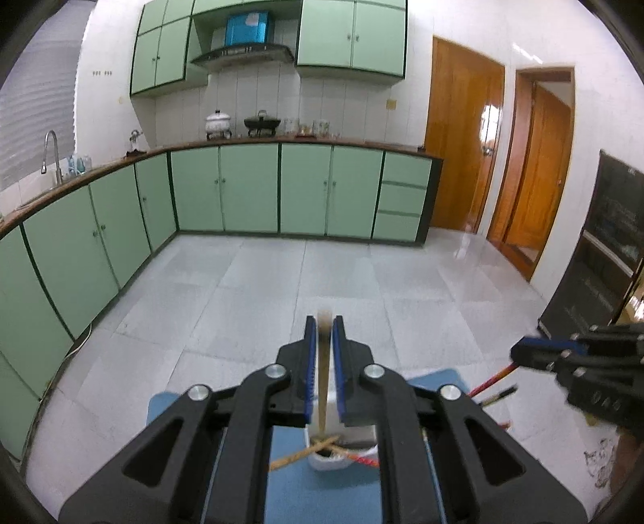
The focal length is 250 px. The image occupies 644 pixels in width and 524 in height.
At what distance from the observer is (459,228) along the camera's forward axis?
245.7 cm

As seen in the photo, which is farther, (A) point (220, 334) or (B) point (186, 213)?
(B) point (186, 213)

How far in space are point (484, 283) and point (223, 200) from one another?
6.955 ft

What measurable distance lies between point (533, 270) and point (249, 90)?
302.6 cm

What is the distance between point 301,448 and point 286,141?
5.582 feet

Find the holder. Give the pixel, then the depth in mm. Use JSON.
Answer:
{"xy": [333, 467], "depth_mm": 240}

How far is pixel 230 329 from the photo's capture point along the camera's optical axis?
3.672 feet

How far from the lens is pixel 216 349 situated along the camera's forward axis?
1003 millimetres

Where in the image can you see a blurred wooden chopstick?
[323, 382]

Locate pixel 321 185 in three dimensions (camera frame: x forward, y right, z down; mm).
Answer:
(1723, -13, -570)

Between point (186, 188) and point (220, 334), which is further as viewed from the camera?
point (186, 188)

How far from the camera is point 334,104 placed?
183.9 cm

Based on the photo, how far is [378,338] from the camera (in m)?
1.146

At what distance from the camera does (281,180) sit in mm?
1706

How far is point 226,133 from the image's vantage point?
67.64 inches

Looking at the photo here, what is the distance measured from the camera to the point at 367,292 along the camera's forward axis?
4.742 ft

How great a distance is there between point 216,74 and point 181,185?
44.63 inches

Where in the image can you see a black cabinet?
[604,258]

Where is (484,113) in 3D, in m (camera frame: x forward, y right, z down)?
(1.753, 1.632, -1.530)

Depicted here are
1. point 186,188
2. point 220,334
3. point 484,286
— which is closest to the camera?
point 220,334
